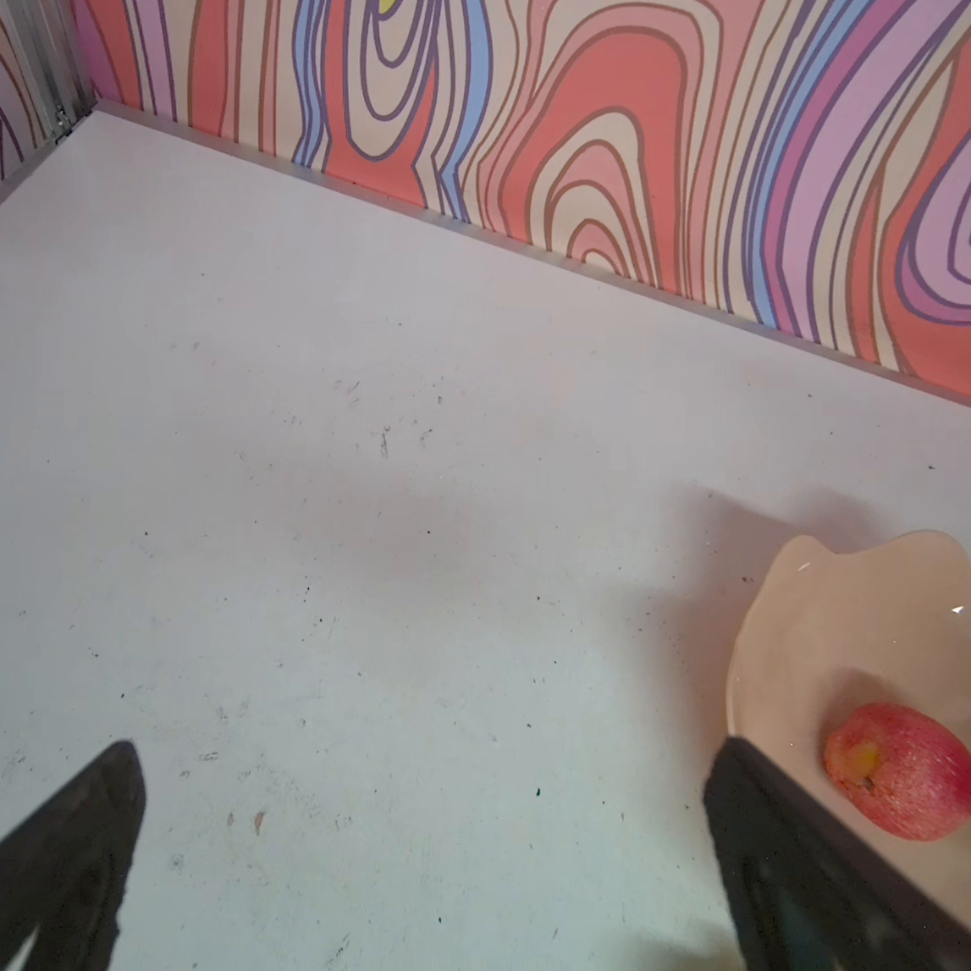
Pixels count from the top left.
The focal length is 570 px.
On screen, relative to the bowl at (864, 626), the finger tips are lower.
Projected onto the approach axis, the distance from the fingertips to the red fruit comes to 0.11 m.
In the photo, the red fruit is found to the right of the gripper.
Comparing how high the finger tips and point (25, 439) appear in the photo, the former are lower.
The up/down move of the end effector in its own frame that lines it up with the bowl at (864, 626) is 0.14 m down.
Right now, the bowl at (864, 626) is 0.35 m from the gripper tips.
